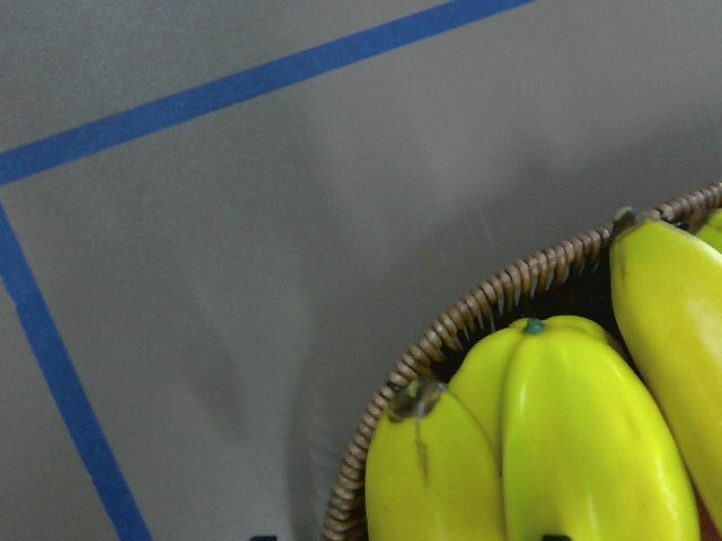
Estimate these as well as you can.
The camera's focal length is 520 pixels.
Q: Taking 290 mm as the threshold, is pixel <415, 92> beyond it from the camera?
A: no
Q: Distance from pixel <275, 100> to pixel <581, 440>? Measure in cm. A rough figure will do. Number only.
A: 15
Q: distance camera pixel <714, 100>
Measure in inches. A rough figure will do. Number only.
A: 9
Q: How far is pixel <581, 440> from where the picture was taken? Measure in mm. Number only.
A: 126
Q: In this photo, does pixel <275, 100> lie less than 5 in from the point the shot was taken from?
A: no
